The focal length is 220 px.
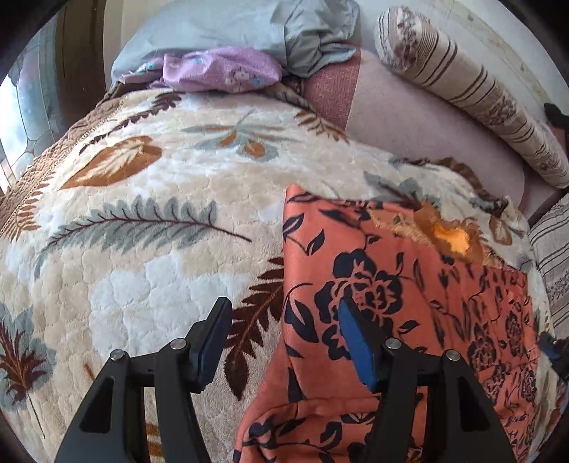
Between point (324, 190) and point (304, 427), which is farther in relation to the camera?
point (324, 190)

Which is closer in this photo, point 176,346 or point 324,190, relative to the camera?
point 176,346

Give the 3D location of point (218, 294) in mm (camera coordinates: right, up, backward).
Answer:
(-47, -36, -152)

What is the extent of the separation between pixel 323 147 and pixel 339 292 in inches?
9.82

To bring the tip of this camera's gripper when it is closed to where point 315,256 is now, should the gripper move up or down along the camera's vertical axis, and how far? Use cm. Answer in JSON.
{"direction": "up", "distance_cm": 2.7}

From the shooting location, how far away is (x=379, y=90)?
1.065ft

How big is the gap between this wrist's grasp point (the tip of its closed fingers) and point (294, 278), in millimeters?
20

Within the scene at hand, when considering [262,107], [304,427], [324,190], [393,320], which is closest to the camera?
[304,427]

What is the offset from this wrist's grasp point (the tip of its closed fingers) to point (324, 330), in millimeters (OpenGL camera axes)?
(26, -19, 4)

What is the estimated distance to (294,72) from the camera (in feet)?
1.150

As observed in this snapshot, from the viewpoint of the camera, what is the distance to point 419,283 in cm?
16.8

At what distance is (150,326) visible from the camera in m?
0.125

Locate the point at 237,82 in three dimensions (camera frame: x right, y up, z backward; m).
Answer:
(-0.079, 0.280, -0.297)

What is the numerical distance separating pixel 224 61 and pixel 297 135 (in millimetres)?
192

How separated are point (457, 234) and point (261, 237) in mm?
273

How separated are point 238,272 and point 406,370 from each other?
135 mm

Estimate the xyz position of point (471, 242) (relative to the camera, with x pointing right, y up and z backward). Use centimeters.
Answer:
(28.5, 0.4, -24.1)

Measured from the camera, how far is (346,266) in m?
0.151

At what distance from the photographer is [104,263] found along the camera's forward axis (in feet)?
0.457

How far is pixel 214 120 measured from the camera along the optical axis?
29.6 cm

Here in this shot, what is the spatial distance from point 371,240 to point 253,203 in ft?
0.374

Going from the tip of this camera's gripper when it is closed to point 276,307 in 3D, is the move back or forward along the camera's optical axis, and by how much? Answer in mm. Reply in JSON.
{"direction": "forward", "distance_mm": 26}

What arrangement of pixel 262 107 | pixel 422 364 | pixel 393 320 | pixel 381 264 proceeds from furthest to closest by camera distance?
pixel 262 107, pixel 381 264, pixel 393 320, pixel 422 364

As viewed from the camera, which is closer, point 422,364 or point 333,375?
point 422,364

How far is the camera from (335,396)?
4.19 inches

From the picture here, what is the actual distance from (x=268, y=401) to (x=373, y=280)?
0.110 meters

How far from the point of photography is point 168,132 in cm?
26.6
